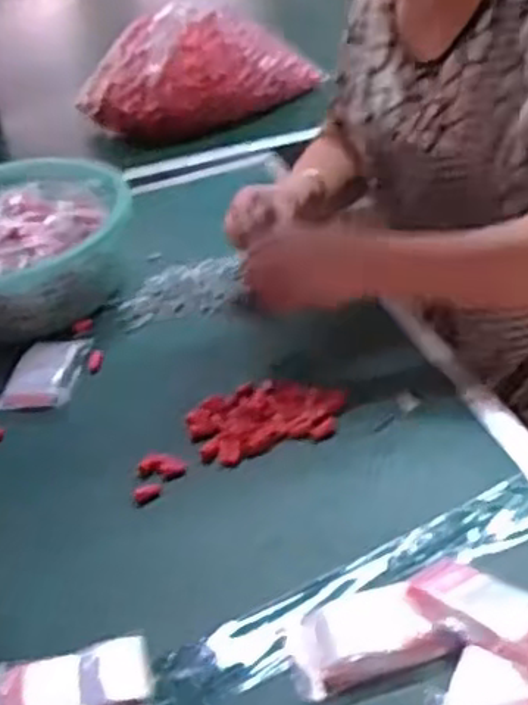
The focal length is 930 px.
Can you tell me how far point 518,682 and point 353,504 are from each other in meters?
0.24

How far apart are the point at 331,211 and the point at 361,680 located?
704 mm

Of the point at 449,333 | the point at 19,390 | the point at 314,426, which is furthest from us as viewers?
the point at 449,333

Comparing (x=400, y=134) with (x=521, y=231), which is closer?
(x=521, y=231)

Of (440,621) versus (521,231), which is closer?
(440,621)

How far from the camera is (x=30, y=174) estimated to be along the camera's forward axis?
1169 millimetres

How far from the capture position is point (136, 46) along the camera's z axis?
1.51 metres

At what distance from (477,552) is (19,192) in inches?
30.20

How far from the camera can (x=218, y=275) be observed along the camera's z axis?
3.557ft

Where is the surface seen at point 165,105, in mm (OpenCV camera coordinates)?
(-142, -357, 1416)

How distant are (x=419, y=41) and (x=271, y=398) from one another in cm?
45.0

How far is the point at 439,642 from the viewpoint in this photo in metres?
0.64

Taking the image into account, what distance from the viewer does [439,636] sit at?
640mm

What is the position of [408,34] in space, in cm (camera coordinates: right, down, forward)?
(15.9, -34.6, 106.3)

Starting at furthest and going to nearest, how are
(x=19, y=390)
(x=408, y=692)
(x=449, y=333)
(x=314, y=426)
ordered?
(x=449, y=333) → (x=19, y=390) → (x=314, y=426) → (x=408, y=692)

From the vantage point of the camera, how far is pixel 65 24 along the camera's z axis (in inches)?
101.57

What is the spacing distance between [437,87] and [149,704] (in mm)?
699

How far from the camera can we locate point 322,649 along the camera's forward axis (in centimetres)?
64.0

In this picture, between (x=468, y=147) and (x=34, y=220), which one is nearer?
(x=468, y=147)

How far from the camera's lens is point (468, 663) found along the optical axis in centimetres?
60.9

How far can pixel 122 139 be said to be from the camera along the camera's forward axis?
150.9 centimetres

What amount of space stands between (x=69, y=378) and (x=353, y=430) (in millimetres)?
305

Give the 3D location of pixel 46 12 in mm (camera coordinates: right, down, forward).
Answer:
(-544, -844, 2469)
